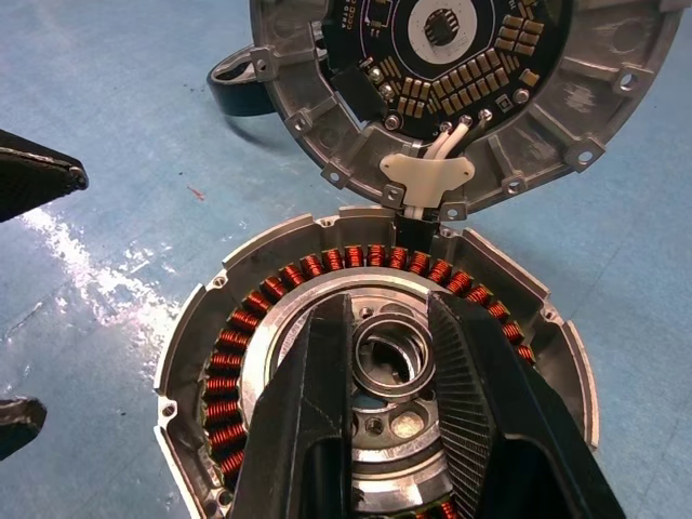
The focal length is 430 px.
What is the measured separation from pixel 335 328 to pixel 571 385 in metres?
0.051

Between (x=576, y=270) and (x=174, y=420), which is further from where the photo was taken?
(x=576, y=270)

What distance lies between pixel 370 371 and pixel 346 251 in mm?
33

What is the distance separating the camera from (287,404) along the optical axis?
6.4cm

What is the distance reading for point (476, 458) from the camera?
0.065 meters

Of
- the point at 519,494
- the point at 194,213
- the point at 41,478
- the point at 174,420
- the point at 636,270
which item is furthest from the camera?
the point at 194,213

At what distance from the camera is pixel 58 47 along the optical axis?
253 millimetres

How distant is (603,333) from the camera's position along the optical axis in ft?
0.407

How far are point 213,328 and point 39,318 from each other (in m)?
0.074

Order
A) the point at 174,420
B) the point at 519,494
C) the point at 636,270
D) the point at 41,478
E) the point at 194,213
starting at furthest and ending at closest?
1. the point at 194,213
2. the point at 636,270
3. the point at 41,478
4. the point at 174,420
5. the point at 519,494

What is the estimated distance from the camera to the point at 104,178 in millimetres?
178

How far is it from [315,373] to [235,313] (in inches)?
1.62

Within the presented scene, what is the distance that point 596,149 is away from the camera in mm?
91

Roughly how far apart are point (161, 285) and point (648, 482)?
0.479 ft

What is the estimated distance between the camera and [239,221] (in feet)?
0.524

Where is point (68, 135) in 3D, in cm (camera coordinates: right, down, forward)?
(-12.7, -5.7, 19.7)

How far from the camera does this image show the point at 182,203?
0.167m

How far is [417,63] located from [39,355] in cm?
13.5

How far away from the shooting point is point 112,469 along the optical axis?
4.20 inches

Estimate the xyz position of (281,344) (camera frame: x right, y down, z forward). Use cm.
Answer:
(-1.3, 2.0, 9.7)

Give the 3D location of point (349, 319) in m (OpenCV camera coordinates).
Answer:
(0.002, 0.012, 0.085)

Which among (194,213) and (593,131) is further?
(194,213)
